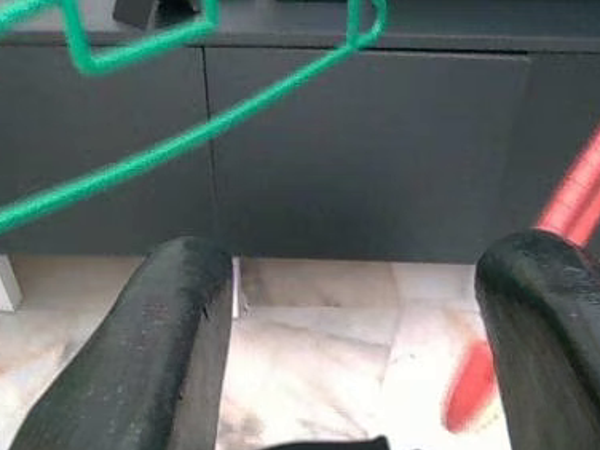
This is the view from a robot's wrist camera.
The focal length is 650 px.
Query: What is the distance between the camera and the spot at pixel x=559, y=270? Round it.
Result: About 3 in.
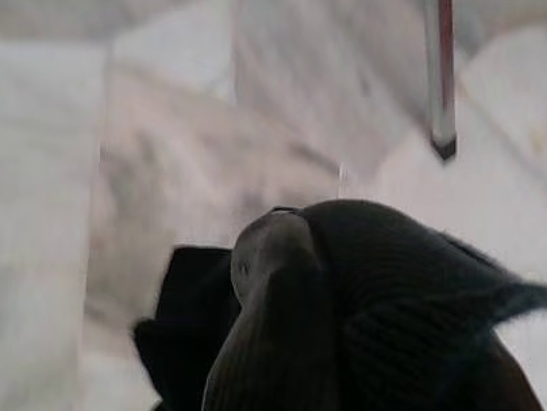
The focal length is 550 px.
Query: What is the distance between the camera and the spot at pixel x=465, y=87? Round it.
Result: About 30 in.
